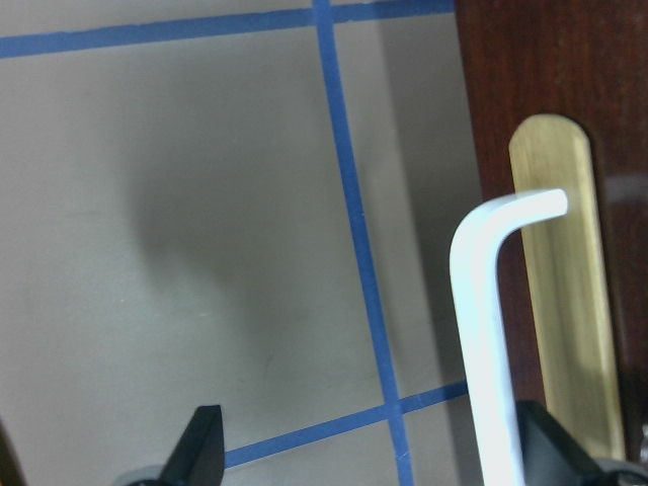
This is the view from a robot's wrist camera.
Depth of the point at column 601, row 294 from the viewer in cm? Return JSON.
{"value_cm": 13.7}

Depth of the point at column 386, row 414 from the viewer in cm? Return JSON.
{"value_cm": 29.7}

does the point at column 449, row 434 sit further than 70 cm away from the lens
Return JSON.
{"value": false}

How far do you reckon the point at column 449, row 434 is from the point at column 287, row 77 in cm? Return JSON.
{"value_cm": 24.6}

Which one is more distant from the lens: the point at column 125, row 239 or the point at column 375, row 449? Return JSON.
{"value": "point at column 375, row 449"}

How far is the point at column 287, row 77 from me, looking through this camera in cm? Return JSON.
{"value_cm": 26.4}

